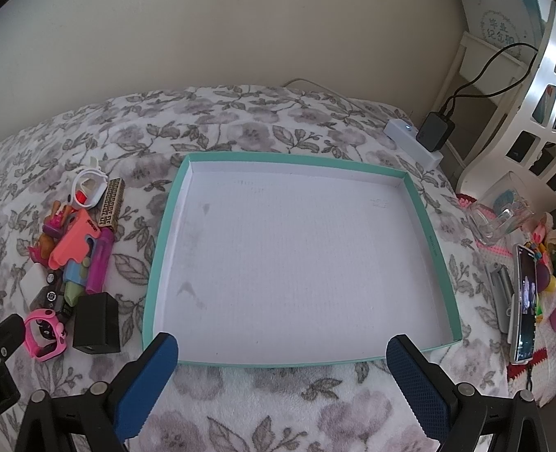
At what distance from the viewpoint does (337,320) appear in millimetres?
218

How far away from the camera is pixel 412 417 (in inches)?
6.36

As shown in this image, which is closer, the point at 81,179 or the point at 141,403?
the point at 141,403

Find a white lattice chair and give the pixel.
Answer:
(541, 108)

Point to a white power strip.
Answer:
[410, 140]

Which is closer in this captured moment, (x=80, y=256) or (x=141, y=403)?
(x=141, y=403)

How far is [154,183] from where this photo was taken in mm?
301

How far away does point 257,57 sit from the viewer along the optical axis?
18.32 inches

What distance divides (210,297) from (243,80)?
0.495 metres

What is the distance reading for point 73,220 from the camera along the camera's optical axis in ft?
0.770

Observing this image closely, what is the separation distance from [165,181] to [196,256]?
0.419 ft

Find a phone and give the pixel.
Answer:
(525, 300)

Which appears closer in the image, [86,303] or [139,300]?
[86,303]

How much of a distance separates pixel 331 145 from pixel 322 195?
119 mm

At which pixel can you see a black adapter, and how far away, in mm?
[435,130], 343 mm

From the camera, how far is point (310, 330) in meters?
0.210

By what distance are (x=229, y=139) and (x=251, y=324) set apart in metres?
0.271

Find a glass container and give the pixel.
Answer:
[497, 218]

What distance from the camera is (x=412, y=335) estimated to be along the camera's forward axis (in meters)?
0.213

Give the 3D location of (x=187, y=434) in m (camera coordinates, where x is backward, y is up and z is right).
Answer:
(-0.144, -0.167, -0.076)

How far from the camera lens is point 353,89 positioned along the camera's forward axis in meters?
0.523

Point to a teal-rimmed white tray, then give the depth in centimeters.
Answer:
(431,251), 25.8 centimeters

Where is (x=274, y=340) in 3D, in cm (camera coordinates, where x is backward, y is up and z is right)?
(-20.2, -9.9, -0.3)
